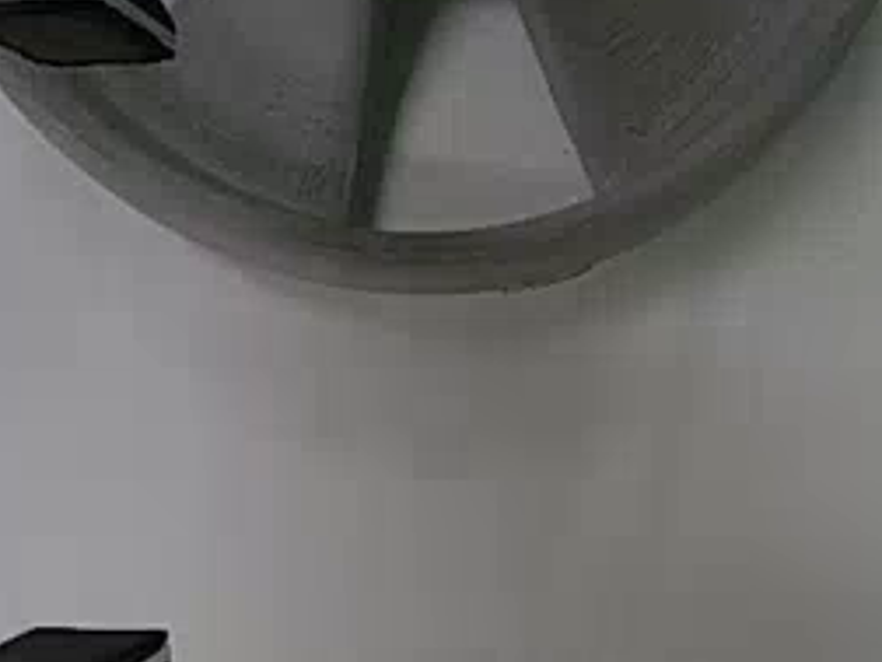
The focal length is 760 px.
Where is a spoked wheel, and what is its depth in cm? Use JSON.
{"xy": [691, 43], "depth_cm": 23.3}
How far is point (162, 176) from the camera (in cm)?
20.0
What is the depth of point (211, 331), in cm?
24.7
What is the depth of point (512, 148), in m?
0.25
